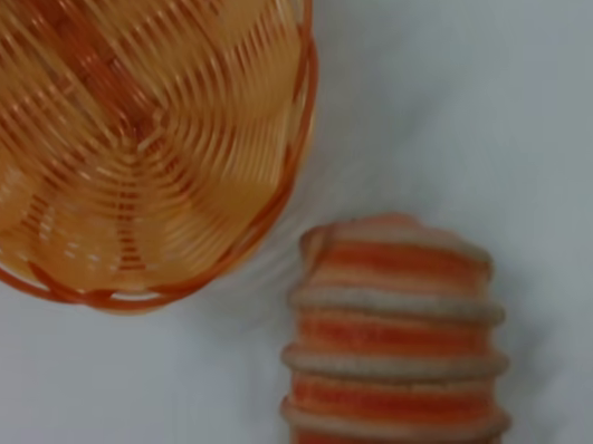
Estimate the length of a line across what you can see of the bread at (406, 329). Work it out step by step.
Physical span ≈ 5.3 cm
Edge pixels: (295, 329), (495, 329)
Apparent span = 495 − 295 = 200 px
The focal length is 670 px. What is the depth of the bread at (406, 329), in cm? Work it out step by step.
Distance from the camera = focal length × physical span ÷ apparent span = 670 × 5.3 ÷ 200 = 17.8 cm
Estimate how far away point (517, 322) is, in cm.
20.5
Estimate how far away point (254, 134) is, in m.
0.197
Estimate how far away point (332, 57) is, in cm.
22.4
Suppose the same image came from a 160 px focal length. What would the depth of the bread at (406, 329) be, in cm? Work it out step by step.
Distance from the camera = focal length × physical span ÷ apparent span = 160 × 5.3 ÷ 200 = 4.2 cm
